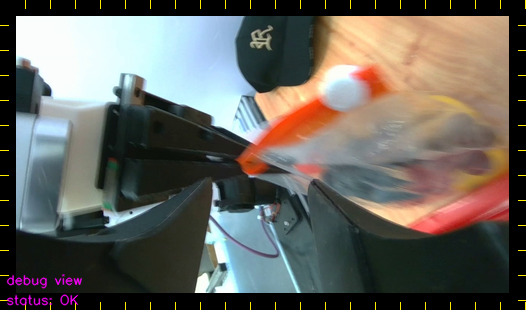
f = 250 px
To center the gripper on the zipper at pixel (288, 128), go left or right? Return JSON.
{"answer": "right"}

